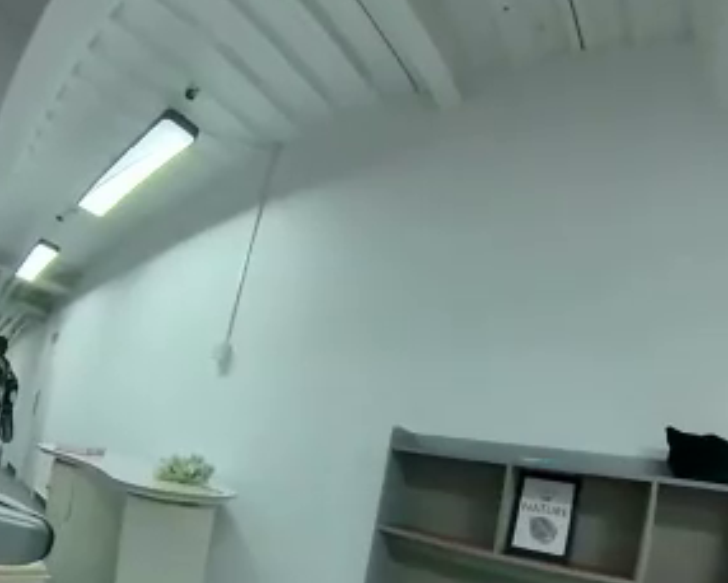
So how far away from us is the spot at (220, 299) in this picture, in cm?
Relative to the camera, the spot at (220, 299) sits at a depth of 197.4 centimeters.
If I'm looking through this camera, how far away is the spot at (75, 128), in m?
In camera coordinates, the spot at (75, 128) has a depth of 2.210 meters.
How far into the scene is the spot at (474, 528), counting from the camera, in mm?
Looking through the camera, the spot at (474, 528) is about 828 millimeters away.
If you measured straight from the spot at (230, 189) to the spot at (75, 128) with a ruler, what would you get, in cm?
The segment joining the spot at (230, 189) and the spot at (75, 128) has a length of 112.6 centimeters.
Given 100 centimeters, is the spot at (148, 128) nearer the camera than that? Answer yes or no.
No.
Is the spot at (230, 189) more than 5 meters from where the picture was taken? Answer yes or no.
No.
